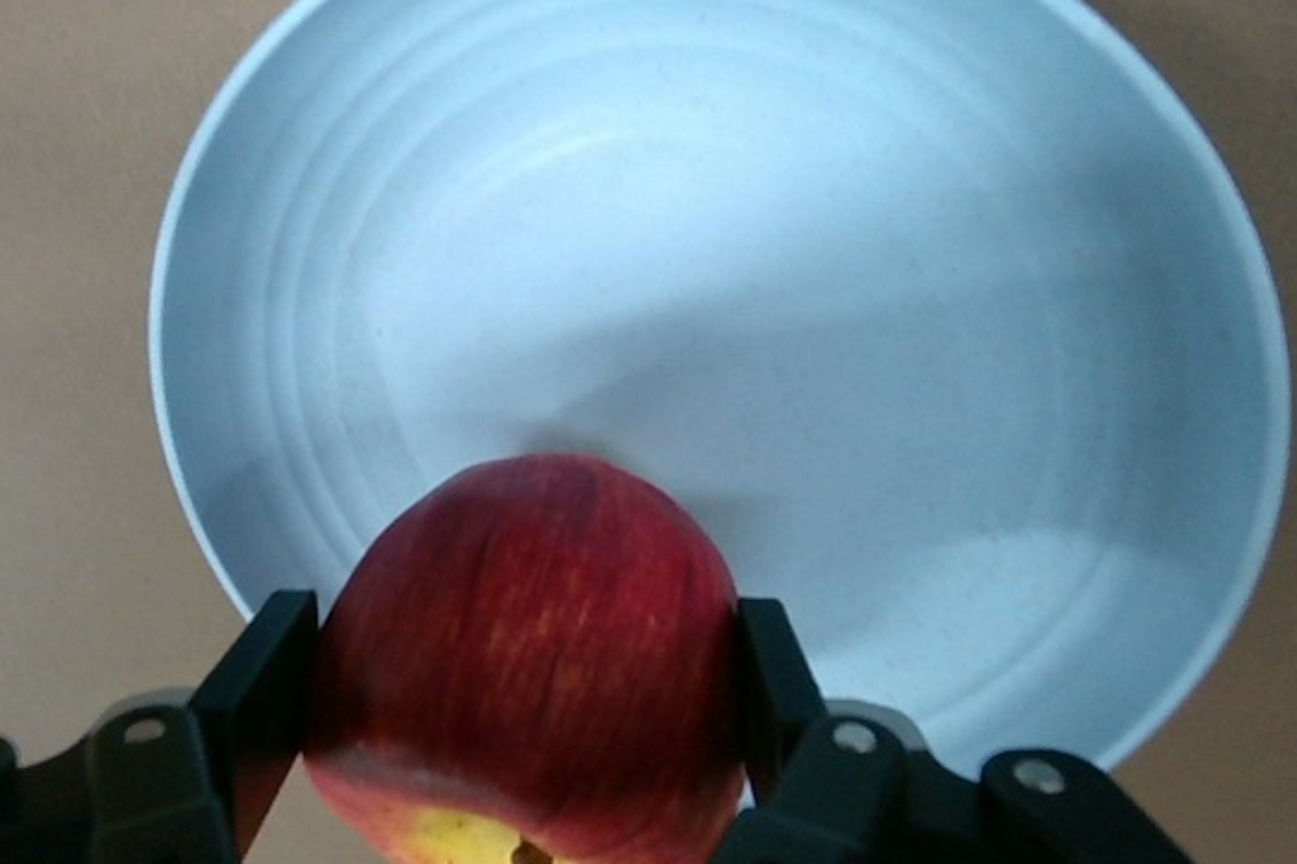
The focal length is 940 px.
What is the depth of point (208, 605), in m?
0.243
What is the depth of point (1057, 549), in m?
0.170
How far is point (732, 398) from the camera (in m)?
0.180
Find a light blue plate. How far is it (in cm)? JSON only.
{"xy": [768, 210], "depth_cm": 16.4}
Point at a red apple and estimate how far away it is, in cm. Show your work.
Pixel: (532, 653)
Opposite edges: (314, 669), (732, 669)
Size in pixels = 732 - 314 = 418 px
True size ≈ 6.1 cm
Depth = focal length × true size / size in pixels = 940 × 6.1 / 418 = 13.7 cm
